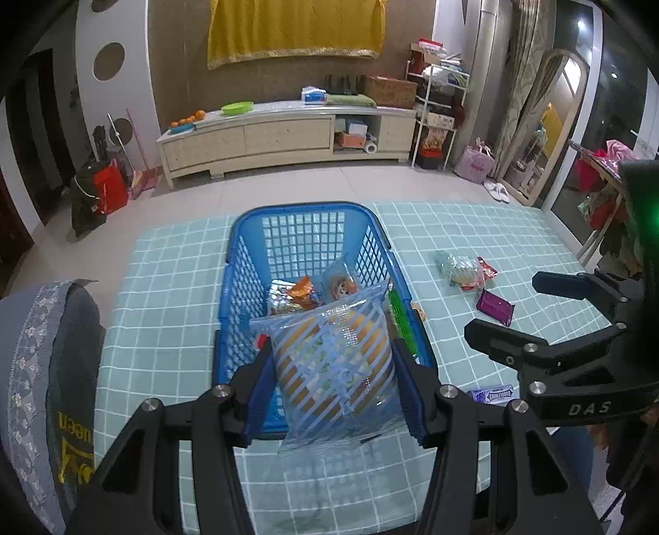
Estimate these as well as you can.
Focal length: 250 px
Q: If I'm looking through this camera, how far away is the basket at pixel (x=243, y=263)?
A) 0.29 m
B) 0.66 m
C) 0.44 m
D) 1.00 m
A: A)
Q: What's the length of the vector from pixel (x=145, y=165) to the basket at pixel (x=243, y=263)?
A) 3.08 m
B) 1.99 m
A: B)
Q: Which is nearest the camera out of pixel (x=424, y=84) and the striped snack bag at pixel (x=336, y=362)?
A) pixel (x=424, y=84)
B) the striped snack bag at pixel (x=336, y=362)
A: B)
